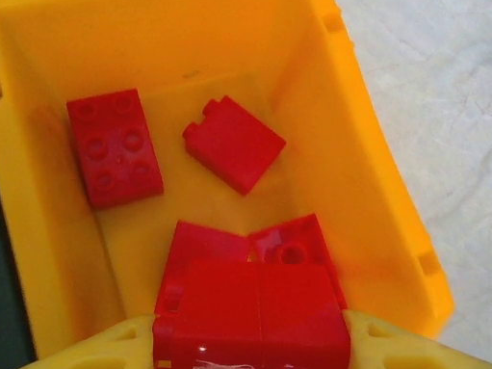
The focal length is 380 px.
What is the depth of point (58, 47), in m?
0.133
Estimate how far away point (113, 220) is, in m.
0.179
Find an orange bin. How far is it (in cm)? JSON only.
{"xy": [12, 185], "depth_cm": 10.3}
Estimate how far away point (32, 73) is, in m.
0.134
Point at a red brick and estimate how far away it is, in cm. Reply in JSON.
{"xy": [248, 325], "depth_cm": 8.2}
